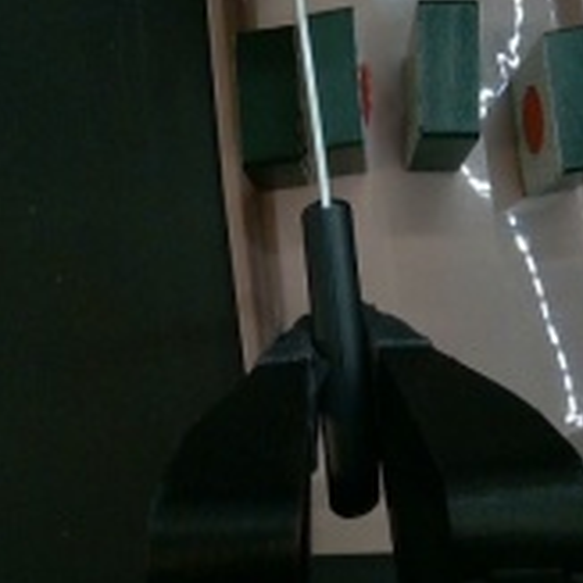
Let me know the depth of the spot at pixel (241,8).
255 millimeters

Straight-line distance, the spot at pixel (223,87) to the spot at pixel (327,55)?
58 millimeters

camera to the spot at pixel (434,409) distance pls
90 millimeters

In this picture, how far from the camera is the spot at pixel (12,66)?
272 millimeters

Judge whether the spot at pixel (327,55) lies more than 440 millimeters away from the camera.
no

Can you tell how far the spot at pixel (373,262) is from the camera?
241 millimeters

